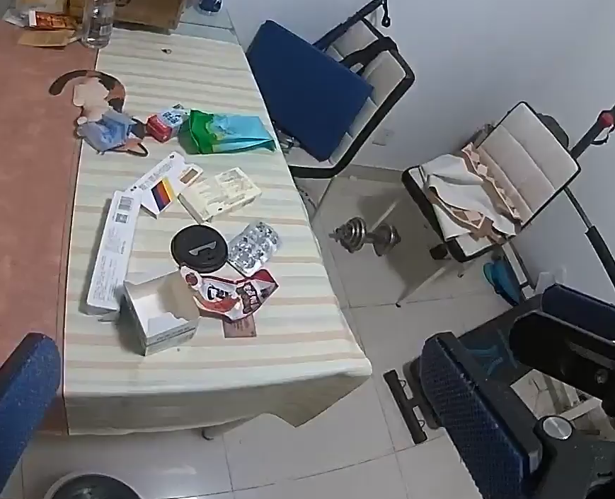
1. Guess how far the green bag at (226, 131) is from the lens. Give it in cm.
83.2 centimetres or so.
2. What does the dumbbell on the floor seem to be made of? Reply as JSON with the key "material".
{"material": "metal"}
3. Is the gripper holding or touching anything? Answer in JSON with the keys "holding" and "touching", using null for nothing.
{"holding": null, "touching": null}
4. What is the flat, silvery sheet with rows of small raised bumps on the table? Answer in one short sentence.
It looks like a blister pack, the kind used for pills.
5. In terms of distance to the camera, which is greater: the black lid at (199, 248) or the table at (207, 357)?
My answer is the black lid.
